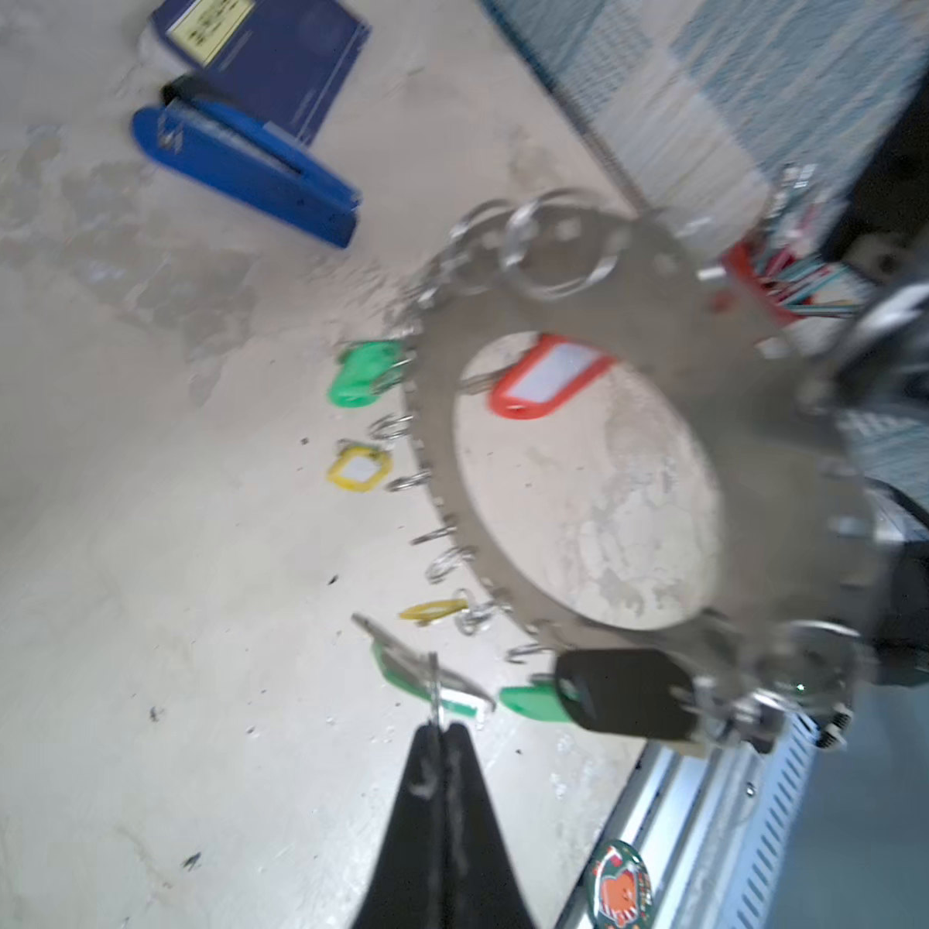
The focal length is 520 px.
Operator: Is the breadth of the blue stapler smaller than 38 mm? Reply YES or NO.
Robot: NO
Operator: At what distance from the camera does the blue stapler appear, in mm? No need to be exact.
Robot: 351
